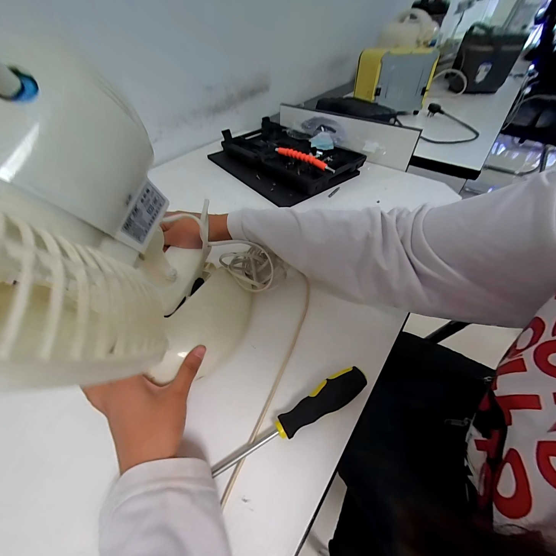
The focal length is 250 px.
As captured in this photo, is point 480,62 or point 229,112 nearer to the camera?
point 229,112

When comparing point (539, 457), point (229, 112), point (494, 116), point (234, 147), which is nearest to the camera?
point (539, 457)

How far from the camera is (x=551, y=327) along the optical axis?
0.613 feet

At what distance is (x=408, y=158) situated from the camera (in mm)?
603

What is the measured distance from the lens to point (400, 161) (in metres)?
0.610

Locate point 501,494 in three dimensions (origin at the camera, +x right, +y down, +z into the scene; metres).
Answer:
(0.153, 0.149, 0.169)

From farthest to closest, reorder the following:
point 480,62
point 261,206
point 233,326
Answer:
1. point 480,62
2. point 261,206
3. point 233,326

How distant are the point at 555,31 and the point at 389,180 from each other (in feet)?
5.614

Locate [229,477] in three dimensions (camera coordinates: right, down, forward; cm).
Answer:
(-4.5, 18.5, 22.7)

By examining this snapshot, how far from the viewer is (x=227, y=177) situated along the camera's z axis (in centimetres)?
62.2

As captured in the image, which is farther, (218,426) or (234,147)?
(234,147)

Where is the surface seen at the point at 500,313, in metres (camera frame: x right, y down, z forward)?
(0.234, 0.037, 0.258)

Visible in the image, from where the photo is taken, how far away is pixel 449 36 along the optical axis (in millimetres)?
1187

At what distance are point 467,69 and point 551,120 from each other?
1102 mm

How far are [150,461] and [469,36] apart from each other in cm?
156.4

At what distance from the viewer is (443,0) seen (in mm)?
1043

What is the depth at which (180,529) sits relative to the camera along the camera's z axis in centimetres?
17.0

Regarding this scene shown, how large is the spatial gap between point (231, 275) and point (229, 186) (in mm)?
356

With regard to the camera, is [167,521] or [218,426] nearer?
[167,521]

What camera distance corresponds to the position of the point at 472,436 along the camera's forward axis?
0.235 metres

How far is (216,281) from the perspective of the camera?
32.3 centimetres

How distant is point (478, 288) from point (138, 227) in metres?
0.313

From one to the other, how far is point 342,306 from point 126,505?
0.294m
